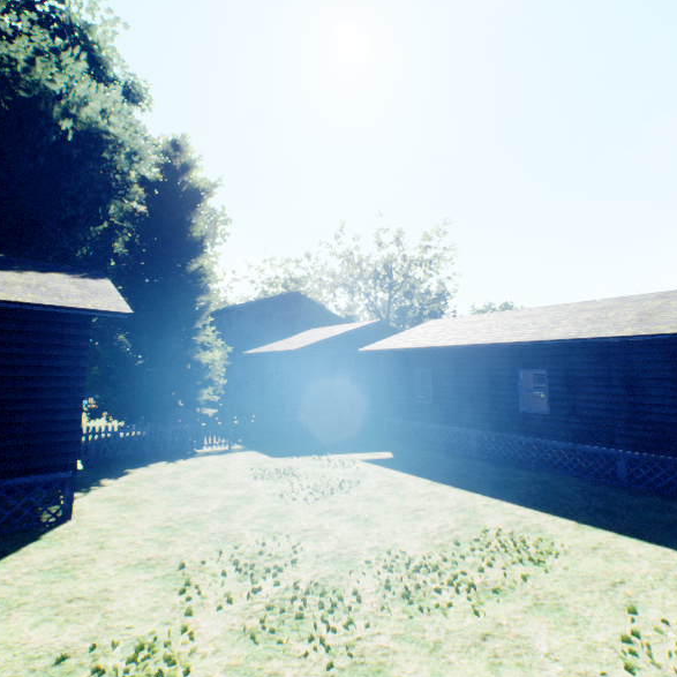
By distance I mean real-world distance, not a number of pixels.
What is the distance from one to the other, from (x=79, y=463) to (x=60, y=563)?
2939mm

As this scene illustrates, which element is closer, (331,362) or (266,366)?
(331,362)

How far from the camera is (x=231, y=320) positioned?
29.4m

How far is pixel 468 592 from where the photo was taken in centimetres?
571

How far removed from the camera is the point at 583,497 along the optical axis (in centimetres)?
1029

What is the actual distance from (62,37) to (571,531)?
36.5 meters

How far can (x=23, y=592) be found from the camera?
551cm

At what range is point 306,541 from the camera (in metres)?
7.32

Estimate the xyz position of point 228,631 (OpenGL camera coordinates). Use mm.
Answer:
(-1388, -3711, -4768)

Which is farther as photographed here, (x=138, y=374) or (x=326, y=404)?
(x=326, y=404)

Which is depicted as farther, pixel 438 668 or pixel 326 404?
pixel 326 404

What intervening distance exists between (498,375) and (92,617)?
13.8 meters

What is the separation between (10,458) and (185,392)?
34.7 feet

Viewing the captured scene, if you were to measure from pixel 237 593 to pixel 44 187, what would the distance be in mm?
22316

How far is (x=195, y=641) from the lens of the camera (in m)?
4.58

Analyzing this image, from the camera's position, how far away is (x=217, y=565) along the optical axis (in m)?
6.35

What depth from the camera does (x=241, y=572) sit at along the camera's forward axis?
6.15 meters

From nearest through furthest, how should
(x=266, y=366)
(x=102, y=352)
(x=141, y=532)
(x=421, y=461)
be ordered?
(x=141, y=532), (x=421, y=461), (x=102, y=352), (x=266, y=366)

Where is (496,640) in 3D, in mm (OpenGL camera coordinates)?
(1973, -3767, -4700)

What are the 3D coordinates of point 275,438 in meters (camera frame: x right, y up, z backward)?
(-3.15, -4.98, -18.46)

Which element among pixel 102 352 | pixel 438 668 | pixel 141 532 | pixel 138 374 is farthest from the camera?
pixel 138 374

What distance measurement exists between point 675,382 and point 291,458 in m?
12.4

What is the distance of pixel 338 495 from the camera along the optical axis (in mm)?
10097
